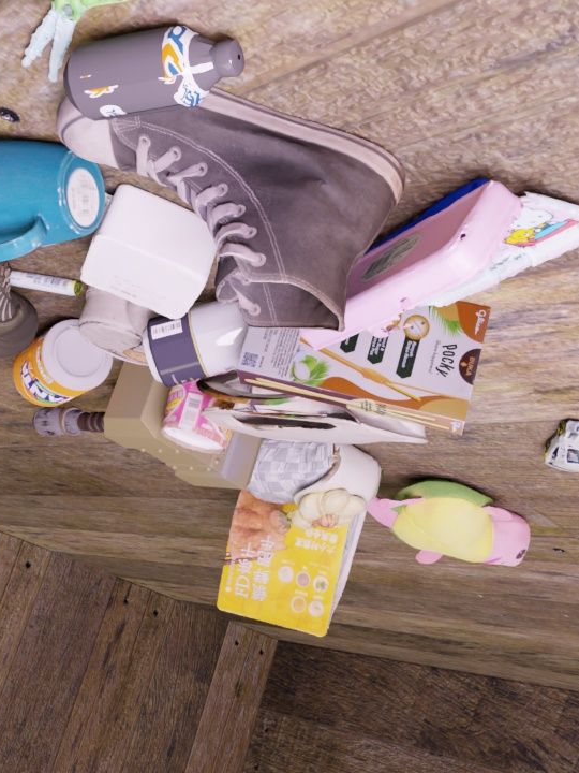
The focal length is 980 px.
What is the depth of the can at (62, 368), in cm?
111.0
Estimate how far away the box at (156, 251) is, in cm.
81.1
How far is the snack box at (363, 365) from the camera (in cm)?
80.3
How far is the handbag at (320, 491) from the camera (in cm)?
122.1
